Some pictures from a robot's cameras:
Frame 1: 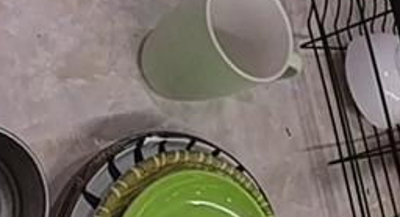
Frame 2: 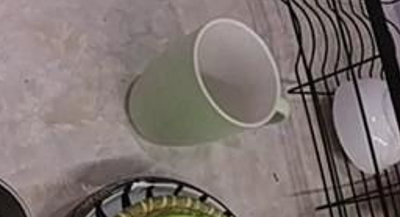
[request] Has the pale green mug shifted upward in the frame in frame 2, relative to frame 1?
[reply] no
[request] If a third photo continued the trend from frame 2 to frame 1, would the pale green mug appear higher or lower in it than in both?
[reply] higher
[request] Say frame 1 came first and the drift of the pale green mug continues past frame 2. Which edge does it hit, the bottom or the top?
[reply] the bottom
